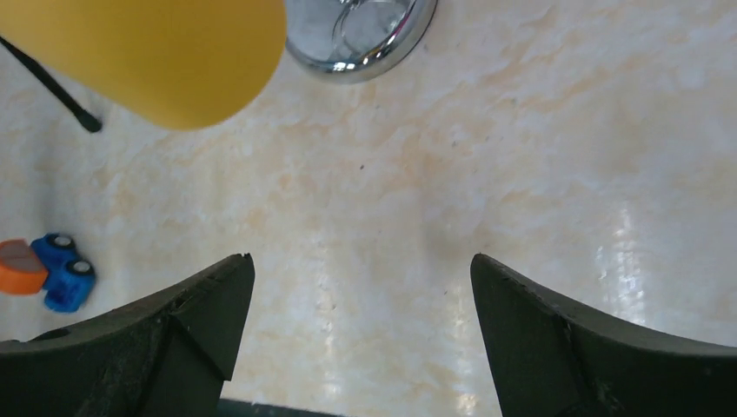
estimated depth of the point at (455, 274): 28.8 centimeters
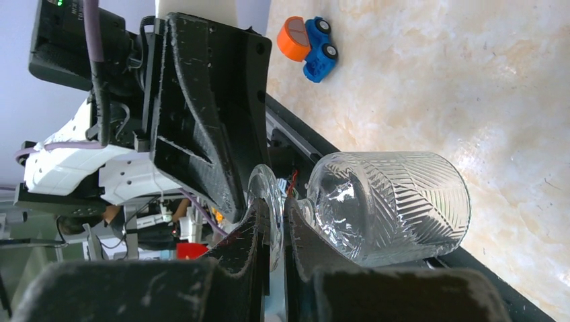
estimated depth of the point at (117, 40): 22.0 centimeters
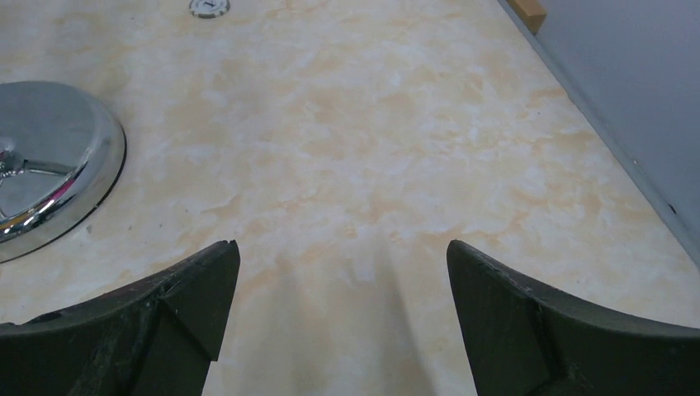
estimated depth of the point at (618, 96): 32.4 centimeters
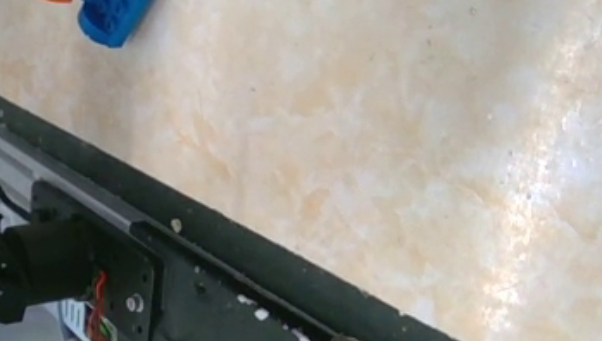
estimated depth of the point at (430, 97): 33.9 centimeters
